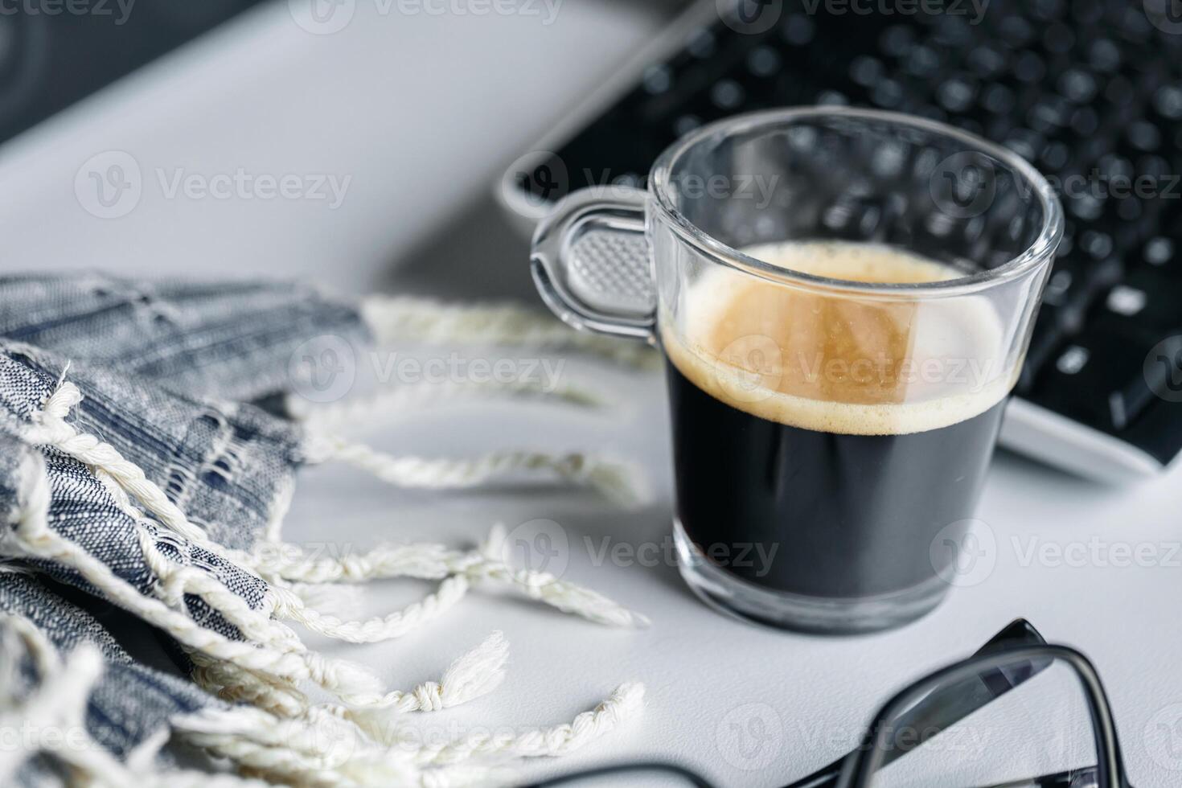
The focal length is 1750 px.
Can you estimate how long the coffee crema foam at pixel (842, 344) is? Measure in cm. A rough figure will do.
5 cm, roughly.
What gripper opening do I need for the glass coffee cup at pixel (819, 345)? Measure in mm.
roughly 69 mm
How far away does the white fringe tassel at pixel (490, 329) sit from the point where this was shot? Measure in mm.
Approximately 329 mm.
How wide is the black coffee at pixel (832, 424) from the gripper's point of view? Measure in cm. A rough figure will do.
I'd say 5 cm.
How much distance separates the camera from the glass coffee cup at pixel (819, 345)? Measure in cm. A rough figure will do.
Its depth is about 25 cm.
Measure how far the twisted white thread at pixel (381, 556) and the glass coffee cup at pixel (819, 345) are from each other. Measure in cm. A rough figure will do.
Looks like 7 cm.
